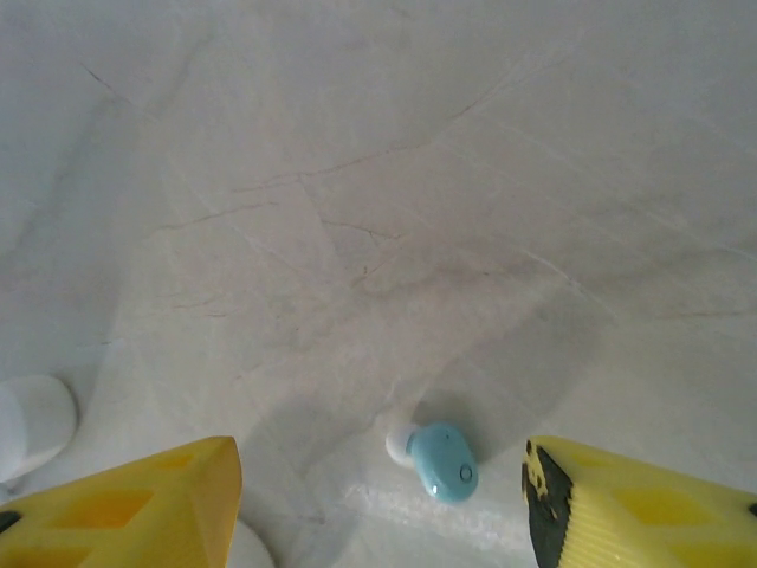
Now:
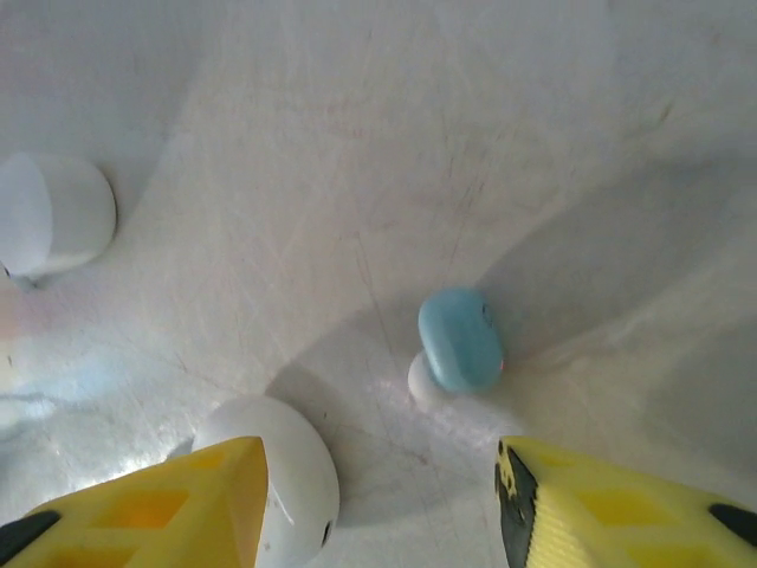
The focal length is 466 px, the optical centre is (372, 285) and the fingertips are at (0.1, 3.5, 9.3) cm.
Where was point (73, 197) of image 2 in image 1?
[41, 405]
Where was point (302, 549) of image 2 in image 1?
out of view
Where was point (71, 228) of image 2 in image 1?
[42, 430]
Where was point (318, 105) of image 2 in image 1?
[198, 302]
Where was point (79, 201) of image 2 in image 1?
[46, 407]
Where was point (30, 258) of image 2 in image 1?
[9, 465]
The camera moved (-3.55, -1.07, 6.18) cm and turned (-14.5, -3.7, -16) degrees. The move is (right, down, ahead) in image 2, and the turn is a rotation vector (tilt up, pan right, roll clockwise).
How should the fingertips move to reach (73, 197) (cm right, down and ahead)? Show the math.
Match in image 1: (41, 405)
Lens distortion: small, but the point shifts too little to triangulate reliably
Depth ~ 16.0 cm
Right of the camera ~ -10.4 cm
Down from the camera ~ -3.1 cm
Offset = (right, down, depth) - fingertips = (-10.4, -3.1, 16.0) - (0.1, 3.5, 9.3) = (-10.5, -6.6, 6.7) cm
Between the fingers? no
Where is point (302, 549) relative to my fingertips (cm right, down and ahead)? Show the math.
Match in image 1: out of view, so can't triangulate
Depth ~ 12.1 cm
Right of the camera = (x - centre x) * depth / focal length = (302 - 372) * 12.1 / 466 = -1.8 cm
Down from the camera = (y - centre y) * depth / focal length = (549 - 285) * 12.1 / 466 = 6.9 cm
Offset = (right, down, depth) - fingertips = (-1.8, 6.9, 12.1) - (0.1, 3.5, 9.3) = (-1.9, 3.4, 2.8) cm
Between the fingers? no
